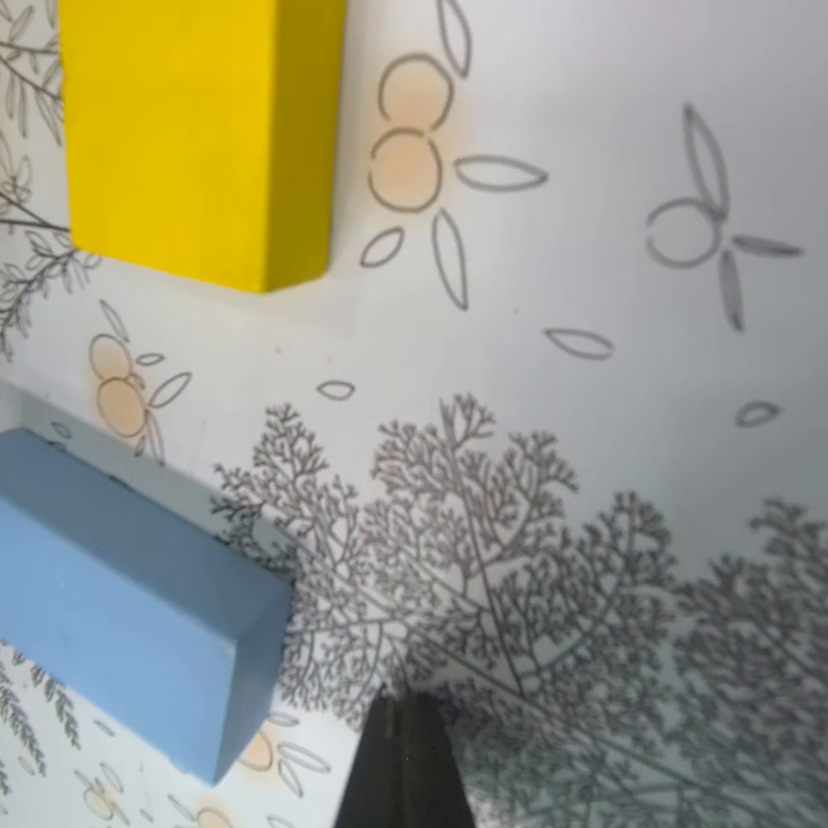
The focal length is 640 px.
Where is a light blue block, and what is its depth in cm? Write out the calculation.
Position in the image: (94, 581)
Edges: (52, 674), (157, 505)
Size in pixels = √((157 - 52)² + (674 - 505)²) = 199 px
Actual size ≈ 3.1 cm
Distance from the camera = focal length · actual size / size in pixels = 640 · 3.1 / 199 = 10.0 cm
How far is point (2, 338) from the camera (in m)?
0.11
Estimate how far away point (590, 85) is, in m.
0.07
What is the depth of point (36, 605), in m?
0.10
